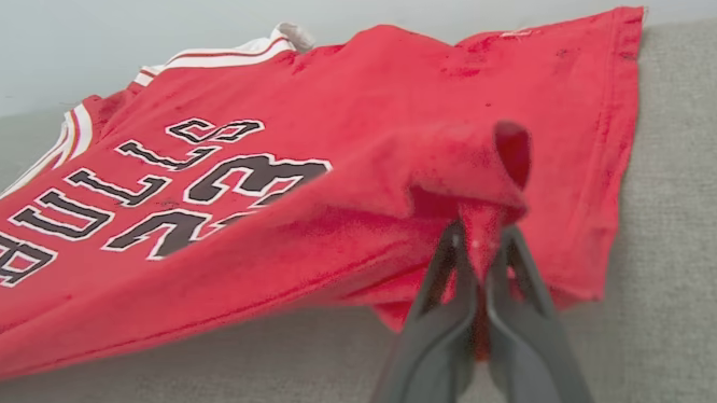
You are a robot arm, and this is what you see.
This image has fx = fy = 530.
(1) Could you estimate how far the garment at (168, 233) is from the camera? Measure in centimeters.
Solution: 27 centimeters
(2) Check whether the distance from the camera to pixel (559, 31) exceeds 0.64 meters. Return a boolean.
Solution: false
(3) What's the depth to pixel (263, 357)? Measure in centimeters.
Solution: 21 centimeters
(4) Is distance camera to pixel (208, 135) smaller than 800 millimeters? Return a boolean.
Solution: true
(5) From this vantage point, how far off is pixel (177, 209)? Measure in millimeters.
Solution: 286 millimeters
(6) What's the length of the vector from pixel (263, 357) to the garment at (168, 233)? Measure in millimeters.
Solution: 86 millimeters
